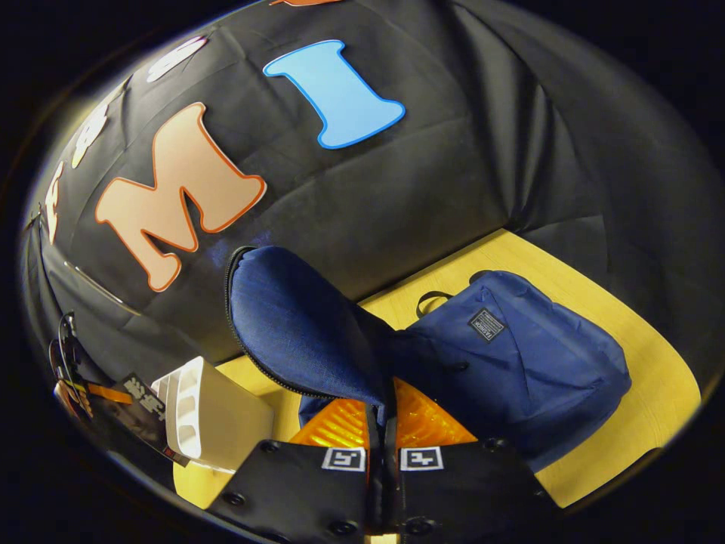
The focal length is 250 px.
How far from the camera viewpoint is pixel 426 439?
0.233ft

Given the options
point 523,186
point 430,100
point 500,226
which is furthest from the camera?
point 500,226

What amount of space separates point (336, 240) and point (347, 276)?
0.289ft

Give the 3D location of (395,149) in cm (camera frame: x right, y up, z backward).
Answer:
(4.8, 22.3, -33.9)

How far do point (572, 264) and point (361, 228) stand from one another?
49.1 centimetres

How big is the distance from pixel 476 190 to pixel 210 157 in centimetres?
48.0

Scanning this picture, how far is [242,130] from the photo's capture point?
0.295 meters

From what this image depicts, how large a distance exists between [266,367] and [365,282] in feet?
1.225

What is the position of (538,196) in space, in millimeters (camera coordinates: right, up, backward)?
(370, 189, -389)

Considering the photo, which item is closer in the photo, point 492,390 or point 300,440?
point 300,440

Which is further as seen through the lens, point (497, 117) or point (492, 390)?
point (497, 117)

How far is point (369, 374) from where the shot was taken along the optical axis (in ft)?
0.349

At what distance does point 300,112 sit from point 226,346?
62.7 centimetres

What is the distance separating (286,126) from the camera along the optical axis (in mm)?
305

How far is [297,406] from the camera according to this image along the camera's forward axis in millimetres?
374

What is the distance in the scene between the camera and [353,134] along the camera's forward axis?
322mm

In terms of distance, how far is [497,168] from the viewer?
365 millimetres

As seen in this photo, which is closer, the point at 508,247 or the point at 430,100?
the point at 430,100

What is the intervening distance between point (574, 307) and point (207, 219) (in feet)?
1.969

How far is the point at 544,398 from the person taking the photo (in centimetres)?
15.5

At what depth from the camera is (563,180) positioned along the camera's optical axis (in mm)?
350

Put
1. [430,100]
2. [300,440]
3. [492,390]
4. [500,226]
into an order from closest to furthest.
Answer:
[300,440], [492,390], [430,100], [500,226]

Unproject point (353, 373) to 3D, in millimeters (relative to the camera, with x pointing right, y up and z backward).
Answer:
(-5, -52, -101)
